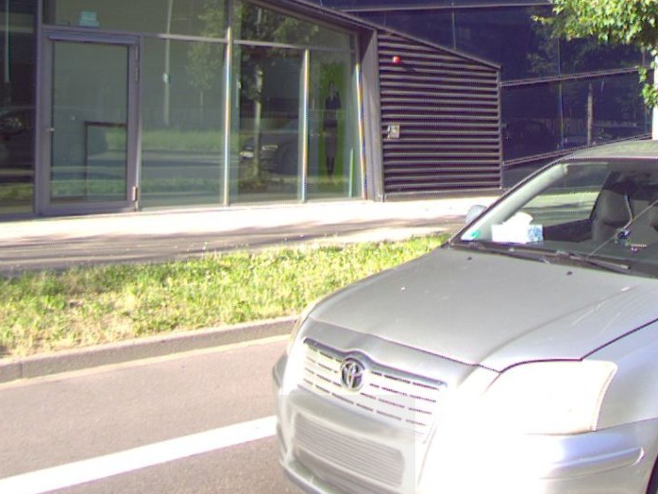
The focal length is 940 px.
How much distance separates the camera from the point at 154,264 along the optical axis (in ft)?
28.7

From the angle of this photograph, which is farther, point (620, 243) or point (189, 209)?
point (189, 209)

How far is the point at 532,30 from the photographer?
53.3ft

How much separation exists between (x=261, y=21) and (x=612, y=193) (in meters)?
15.0

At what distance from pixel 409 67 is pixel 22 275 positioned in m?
8.35

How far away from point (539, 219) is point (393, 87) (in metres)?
10.5

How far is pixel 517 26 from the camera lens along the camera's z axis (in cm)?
1602

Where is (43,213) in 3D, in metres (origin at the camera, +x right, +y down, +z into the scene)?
(-3.51, -0.42, 11.94)

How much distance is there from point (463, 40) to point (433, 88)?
8.56 feet

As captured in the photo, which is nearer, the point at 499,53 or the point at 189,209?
the point at 189,209

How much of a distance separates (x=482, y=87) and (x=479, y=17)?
46.6 inches

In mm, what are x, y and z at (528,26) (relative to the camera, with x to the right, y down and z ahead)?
(3569, -3746, 16188)

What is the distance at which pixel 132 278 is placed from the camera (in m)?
8.14

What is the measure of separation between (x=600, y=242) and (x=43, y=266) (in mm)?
5671

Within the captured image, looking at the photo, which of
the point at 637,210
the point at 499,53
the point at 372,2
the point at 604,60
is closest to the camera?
the point at 637,210

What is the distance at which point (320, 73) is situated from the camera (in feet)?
52.9

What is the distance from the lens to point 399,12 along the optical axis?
14.4 m

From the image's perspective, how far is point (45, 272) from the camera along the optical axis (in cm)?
834

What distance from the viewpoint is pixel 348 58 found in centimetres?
1464

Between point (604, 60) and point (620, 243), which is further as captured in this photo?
point (604, 60)

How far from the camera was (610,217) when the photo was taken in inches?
196

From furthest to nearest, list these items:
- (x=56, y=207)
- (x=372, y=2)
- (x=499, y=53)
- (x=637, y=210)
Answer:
(x=499, y=53) > (x=372, y=2) > (x=56, y=207) > (x=637, y=210)

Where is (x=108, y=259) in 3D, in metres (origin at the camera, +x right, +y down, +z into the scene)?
(-2.05, 0.09, 9.02)
